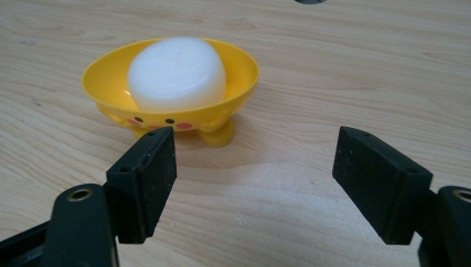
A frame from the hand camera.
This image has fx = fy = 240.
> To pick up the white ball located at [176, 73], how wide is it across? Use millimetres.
64 millimetres
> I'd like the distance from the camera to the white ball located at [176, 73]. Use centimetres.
15.2 centimetres
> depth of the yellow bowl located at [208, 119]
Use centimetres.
15.3 centimetres
